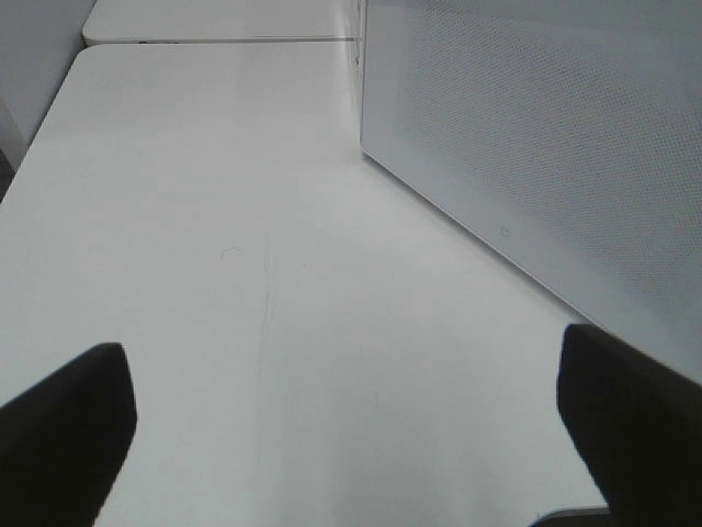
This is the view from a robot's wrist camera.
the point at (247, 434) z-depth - 36.5 cm
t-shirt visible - no
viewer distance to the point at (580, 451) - 11.4 cm
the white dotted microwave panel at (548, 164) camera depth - 36.5 cm
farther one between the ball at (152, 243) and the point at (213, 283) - not found
